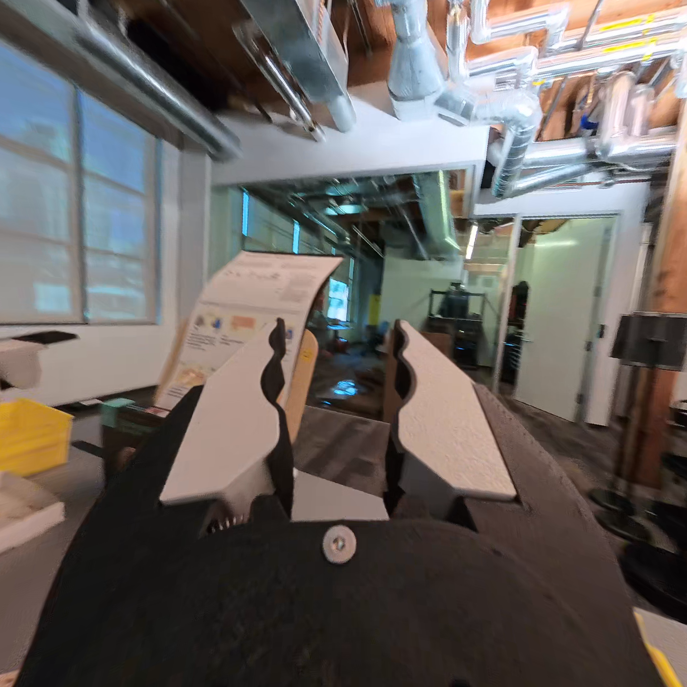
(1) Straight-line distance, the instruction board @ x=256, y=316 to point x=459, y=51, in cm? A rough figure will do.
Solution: 241 centimetres
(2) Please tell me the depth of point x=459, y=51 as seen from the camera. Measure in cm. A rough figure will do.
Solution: 185 centimetres
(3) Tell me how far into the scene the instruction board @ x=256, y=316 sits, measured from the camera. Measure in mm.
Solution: 577 millimetres
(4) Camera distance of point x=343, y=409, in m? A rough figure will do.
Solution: 3.21 metres
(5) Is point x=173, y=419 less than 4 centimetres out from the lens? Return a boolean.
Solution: false
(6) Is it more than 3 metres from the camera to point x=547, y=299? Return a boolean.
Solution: true
